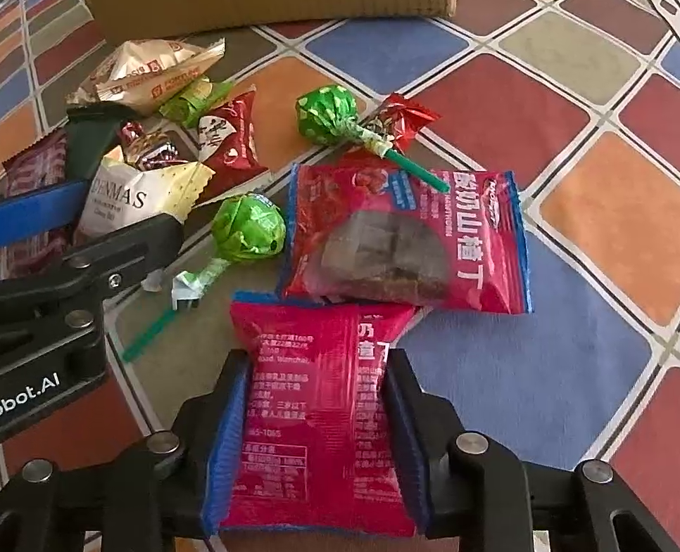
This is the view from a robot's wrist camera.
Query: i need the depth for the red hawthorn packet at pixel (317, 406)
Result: 0.101 m.
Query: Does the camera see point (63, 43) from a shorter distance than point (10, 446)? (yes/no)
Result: No.
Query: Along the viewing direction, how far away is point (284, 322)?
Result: 0.119 m.
